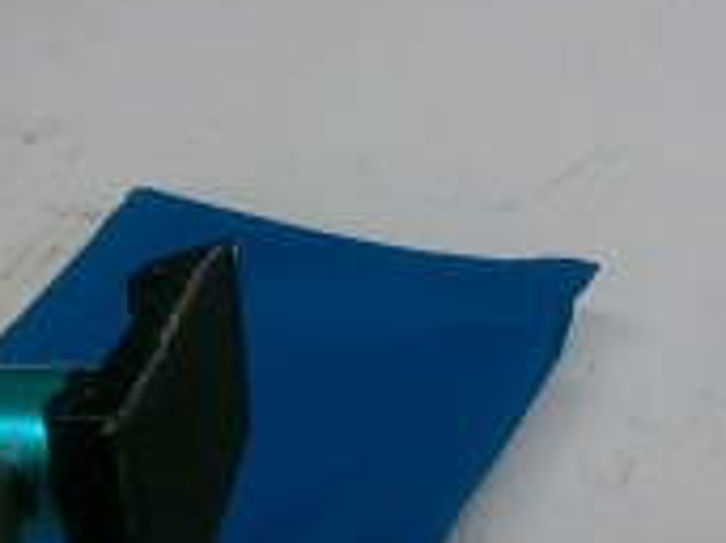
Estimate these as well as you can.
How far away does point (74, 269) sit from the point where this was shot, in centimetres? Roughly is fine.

31

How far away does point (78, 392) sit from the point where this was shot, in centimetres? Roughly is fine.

8

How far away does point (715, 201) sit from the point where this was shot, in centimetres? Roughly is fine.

27

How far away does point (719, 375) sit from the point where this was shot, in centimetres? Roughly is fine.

23

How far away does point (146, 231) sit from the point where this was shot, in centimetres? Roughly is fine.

32

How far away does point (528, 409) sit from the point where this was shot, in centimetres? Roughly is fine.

23

